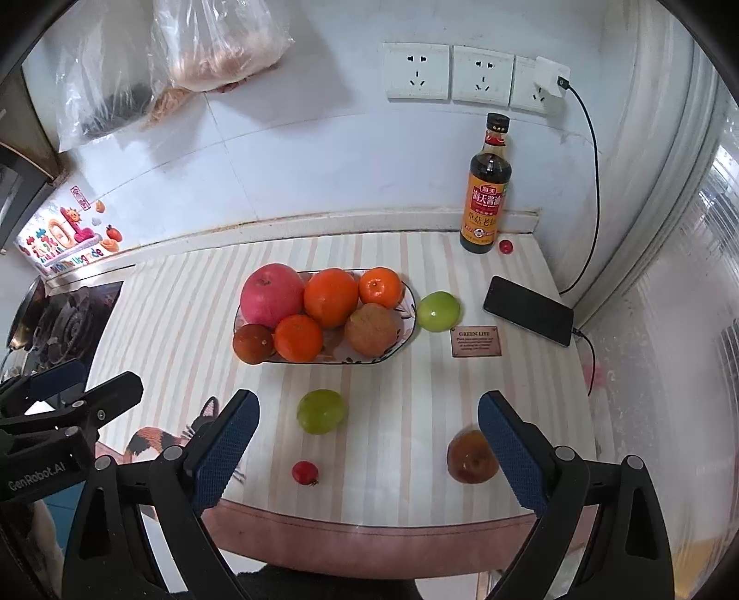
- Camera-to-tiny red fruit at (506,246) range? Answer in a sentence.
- The camera sees the tiny red fruit at (506,246) at a depth of 46cm.
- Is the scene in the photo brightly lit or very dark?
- Brightly lit
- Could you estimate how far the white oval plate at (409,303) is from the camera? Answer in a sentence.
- In camera coordinates, the white oval plate at (409,303) has a depth of 40cm.
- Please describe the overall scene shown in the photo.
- A black robotic gripper reaches over a striped tabletop in what appears to be a kitchen. Various fruits are arranged on and around a plate, with a dark bottle and a phone-like device nearby. Plastic bags hang against the tiled wall, and a stove is partly visible on the left.
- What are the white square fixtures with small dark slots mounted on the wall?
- Electrical outlets
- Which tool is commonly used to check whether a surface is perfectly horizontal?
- A spirit level
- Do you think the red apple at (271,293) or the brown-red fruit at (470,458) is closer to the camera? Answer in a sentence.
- Between the red apple at (271,293) and the brown-red fruit at (470,458), the lens is nearest to the brown-red fruit.
